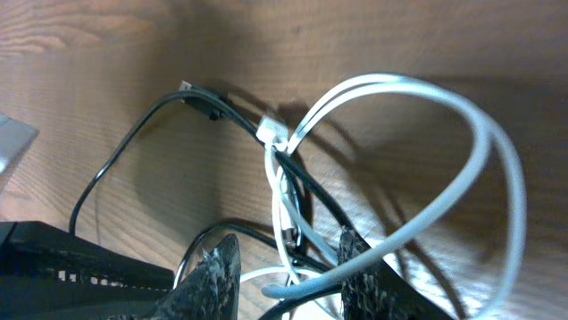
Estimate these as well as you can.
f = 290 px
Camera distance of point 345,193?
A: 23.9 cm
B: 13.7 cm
B
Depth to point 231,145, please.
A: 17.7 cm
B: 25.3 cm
A
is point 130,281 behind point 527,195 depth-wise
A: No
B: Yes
B
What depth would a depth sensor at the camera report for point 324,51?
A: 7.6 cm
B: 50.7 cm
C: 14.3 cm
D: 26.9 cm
C
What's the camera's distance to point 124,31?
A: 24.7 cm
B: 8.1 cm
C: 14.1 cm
A
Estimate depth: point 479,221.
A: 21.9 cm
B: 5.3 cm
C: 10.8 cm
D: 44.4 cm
C
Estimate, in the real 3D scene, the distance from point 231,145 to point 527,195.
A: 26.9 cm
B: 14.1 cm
B
